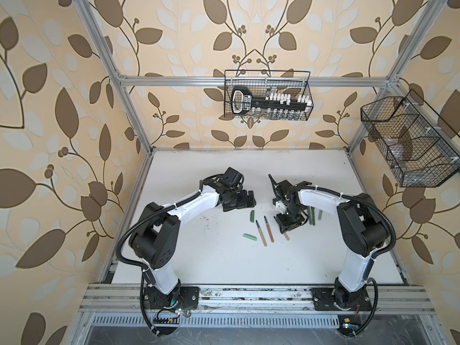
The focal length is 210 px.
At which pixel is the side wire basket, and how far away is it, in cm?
(421, 151), 74.5 cm
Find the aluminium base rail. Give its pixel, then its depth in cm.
(101, 300), 76.5 cm
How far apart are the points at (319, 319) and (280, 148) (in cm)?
83.8
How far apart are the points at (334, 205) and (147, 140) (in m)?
1.072
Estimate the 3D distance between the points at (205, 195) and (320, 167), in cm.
78.1
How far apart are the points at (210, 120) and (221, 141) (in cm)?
16.6
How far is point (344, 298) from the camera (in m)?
0.648
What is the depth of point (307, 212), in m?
0.967
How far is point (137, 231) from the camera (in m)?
0.493
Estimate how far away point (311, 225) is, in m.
0.935
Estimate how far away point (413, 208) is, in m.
0.831
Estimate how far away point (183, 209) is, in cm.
52.4
